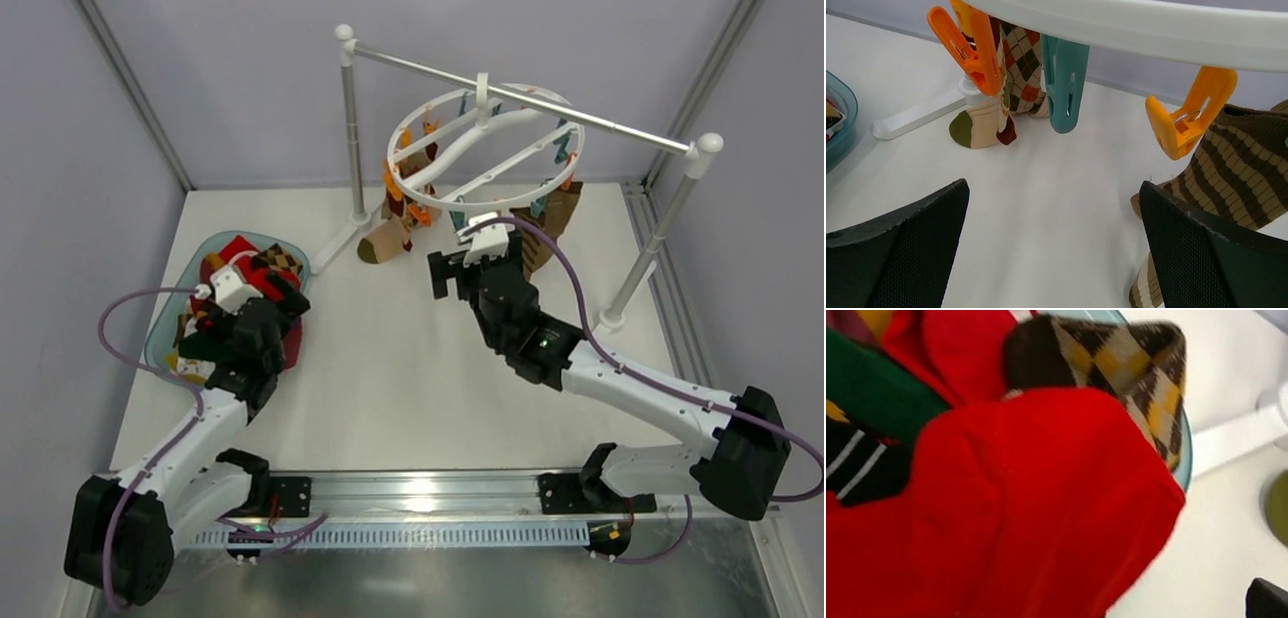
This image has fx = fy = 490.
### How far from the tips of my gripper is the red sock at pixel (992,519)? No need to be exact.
Approx. 4 centimeters.

